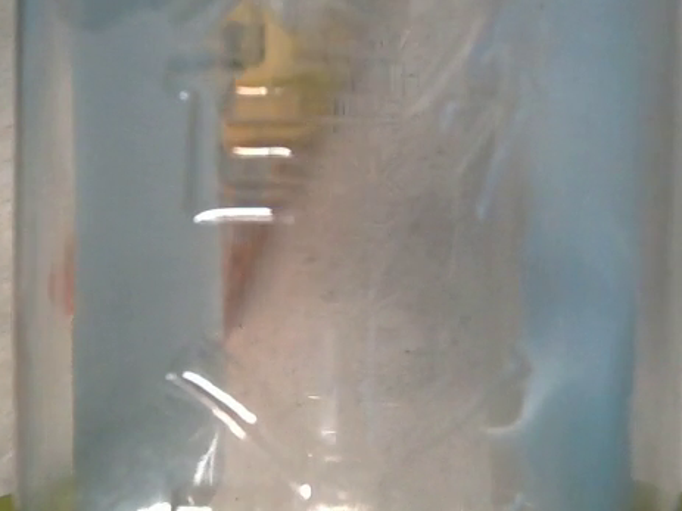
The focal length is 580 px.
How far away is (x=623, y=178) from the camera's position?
0.215m

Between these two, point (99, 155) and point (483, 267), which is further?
point (99, 155)

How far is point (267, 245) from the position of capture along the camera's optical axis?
0.240m

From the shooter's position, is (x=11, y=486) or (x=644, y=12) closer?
(x=644, y=12)

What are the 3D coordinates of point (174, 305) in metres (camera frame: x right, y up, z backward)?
(-0.070, -0.021, -0.242)

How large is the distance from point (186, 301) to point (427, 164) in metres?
0.115

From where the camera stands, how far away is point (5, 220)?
29.3 centimetres

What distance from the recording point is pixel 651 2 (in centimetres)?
22.8

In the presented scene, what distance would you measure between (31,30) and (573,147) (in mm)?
286

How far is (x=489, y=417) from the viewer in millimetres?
206

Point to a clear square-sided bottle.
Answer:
(345,273)

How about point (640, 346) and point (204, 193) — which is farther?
point (204, 193)

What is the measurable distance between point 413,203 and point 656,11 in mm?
122

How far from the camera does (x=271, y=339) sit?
0.232 metres

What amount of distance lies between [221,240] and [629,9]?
18.9 centimetres

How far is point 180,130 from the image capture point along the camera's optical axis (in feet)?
0.844

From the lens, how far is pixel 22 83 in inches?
12.27

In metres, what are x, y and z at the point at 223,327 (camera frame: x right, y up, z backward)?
(-0.049, -0.030, -0.237)
